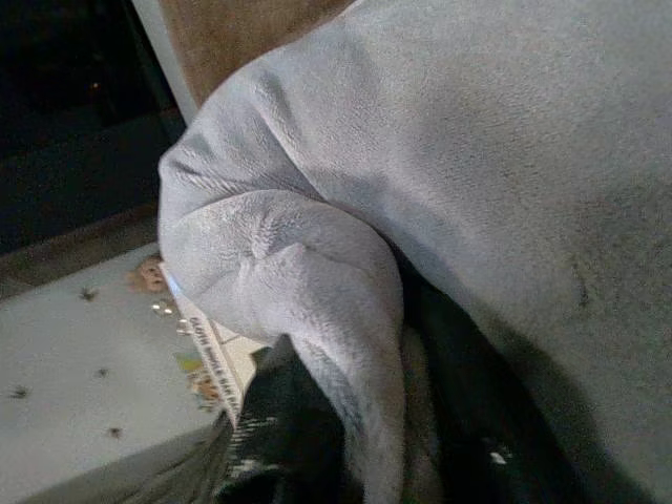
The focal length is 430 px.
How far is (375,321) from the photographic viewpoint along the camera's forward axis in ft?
0.22

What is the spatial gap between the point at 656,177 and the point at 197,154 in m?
0.11

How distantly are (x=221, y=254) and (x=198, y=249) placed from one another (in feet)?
0.04

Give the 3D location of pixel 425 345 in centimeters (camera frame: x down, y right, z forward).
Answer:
(1.5, 1.4, 7.1)

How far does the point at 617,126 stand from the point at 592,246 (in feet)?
0.06

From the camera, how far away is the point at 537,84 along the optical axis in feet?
0.23

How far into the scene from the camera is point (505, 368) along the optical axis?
66 mm

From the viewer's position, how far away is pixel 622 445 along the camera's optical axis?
69 mm

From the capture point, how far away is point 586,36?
0.220ft

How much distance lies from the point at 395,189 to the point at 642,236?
4.6 cm

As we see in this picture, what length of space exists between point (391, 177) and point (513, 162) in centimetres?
2.7

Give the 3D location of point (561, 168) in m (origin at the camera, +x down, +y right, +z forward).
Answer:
(-0.013, 0.035, 0.068)

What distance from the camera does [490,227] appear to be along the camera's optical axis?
7.8cm

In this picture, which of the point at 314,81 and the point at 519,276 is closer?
the point at 519,276

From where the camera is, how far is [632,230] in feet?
0.21

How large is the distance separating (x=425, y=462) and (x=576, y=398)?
0.094ft

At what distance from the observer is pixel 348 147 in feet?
0.32

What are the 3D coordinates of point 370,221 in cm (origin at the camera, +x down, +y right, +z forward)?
(-0.7, 0.7, 9.4)

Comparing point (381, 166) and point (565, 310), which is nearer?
point (565, 310)

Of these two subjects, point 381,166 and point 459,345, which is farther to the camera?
point 381,166

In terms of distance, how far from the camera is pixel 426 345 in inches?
2.80
